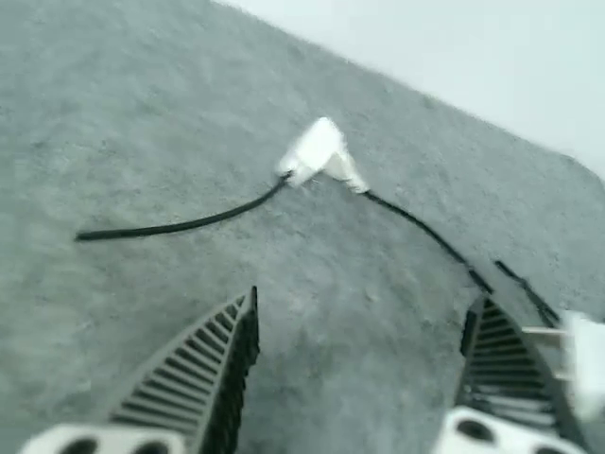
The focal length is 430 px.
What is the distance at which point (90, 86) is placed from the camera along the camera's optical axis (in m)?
0.240

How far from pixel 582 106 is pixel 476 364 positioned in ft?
1.951

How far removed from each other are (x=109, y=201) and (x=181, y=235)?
0.121 feet

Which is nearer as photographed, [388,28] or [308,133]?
[308,133]

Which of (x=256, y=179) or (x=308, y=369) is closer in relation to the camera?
(x=308, y=369)

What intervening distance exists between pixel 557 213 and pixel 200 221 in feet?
1.432

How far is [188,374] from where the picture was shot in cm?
8.8

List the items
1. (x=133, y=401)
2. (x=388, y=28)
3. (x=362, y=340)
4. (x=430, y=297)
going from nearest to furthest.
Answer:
(x=133, y=401) → (x=362, y=340) → (x=430, y=297) → (x=388, y=28)

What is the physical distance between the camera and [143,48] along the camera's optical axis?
0.932 feet

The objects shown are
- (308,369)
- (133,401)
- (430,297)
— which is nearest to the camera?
(133,401)

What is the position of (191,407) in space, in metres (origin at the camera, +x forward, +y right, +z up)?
(0.080, -0.020, -0.034)

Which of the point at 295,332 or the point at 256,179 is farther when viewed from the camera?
the point at 256,179

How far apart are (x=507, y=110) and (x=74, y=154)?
0.504 meters

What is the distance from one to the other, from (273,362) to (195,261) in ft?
0.201

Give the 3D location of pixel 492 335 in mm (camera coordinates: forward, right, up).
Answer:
(100, 45, -25)

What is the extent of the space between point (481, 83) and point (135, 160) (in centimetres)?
42.4

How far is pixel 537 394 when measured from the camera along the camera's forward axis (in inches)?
3.28

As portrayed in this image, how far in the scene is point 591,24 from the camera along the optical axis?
459 mm

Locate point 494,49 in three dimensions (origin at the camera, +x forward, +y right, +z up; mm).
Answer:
(465, 211, 194)

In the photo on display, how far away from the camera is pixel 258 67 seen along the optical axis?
0.344m

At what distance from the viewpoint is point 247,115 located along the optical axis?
0.299 m

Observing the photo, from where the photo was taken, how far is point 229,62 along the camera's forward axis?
1.074 feet

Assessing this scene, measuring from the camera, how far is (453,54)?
1.513ft
